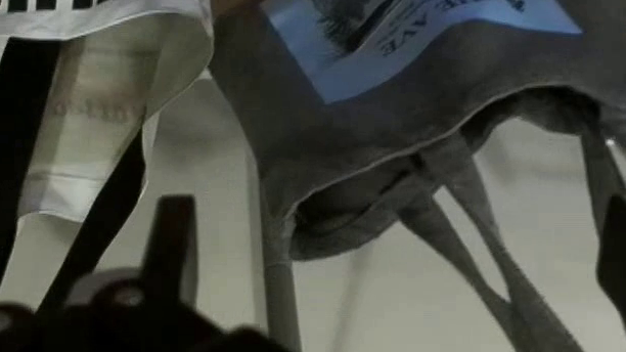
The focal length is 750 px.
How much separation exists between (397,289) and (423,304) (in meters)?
0.036

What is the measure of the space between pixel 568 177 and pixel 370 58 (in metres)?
0.678

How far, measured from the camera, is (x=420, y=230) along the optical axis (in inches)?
16.42

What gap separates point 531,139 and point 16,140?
923mm

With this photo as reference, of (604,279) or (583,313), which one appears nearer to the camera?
(604,279)

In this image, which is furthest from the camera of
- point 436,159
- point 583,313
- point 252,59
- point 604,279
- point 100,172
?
point 583,313

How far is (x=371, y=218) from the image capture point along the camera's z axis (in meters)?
0.450

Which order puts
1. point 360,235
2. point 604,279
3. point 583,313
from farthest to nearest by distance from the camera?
point 583,313 → point 360,235 → point 604,279

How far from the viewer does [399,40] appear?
49.6 centimetres

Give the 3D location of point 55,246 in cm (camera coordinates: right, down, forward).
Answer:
(-32.0, 8.7, 91.6)

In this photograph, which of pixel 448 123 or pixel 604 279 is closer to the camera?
pixel 604 279

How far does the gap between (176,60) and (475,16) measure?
20.2 centimetres

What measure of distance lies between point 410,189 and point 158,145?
0.741 m

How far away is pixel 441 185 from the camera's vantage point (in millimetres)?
435

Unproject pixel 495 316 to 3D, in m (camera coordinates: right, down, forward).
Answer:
(0.082, 0.064, 0.349)

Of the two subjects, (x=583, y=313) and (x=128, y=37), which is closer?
(x=128, y=37)

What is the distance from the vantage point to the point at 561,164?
111.5 cm

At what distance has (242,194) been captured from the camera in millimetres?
1007

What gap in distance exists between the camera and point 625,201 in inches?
6.22

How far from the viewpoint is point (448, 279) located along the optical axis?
0.898m

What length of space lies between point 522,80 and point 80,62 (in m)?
0.318

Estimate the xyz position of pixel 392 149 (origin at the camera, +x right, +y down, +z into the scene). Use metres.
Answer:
(0.043, -0.014, 0.413)

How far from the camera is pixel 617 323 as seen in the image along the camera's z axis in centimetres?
86.0
